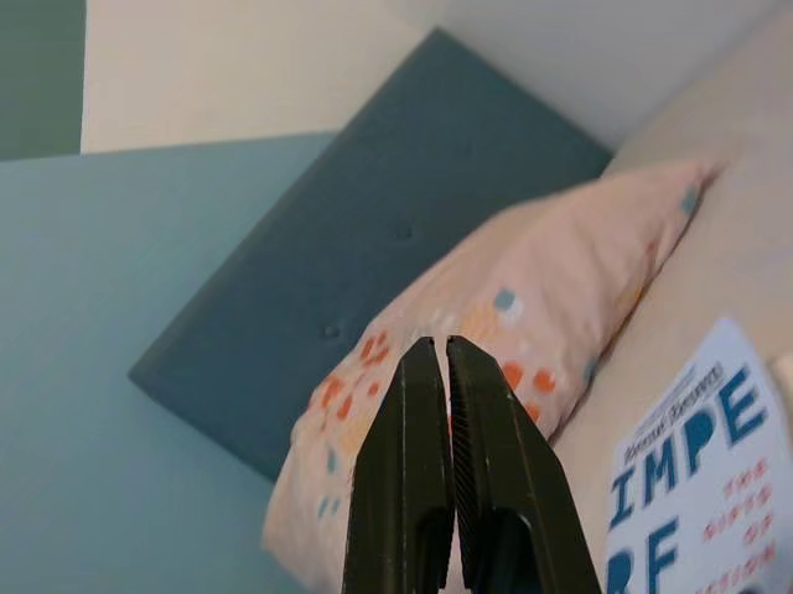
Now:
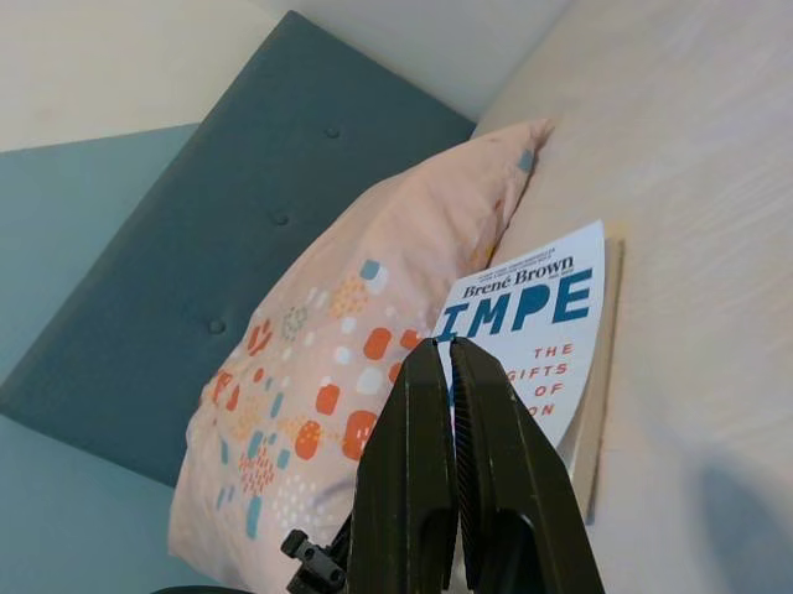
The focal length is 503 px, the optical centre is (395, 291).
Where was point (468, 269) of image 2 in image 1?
[613, 310]
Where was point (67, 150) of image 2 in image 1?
[218, 148]
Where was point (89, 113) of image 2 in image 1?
[241, 115]
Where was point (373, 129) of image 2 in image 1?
[506, 151]
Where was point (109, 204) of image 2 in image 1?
[247, 201]
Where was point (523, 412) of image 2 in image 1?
on the gripper
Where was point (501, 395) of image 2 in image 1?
on the gripper
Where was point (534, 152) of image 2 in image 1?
[699, 194]
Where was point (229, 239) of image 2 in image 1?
[353, 247]
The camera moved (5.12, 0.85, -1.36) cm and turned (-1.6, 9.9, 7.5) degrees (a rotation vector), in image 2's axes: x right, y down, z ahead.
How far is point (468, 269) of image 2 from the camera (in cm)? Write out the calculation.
In image 1: (613, 310)
Lens distortion: small
With the camera's turn undone = (613, 310) rotated by (1.6, -9.9, -7.5) degrees = (516, 274)
Disparity in x = 516 - 468 = 48 px
Pixels from centre = 516 - 395 = 121 px
Depth = (focal length * move right - pixels from centre * move ahead) / disparity = (503 * 5.12 - 121 * (-1.36)) / 48 = (2575.36 - (-164.56)) / 48 = 2739.92 / 48 = 57.1 cm
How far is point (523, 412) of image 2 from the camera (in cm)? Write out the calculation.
In image 1: it moves with the camera, so can't triangulate
Estimated depth ~ 8.3 cm
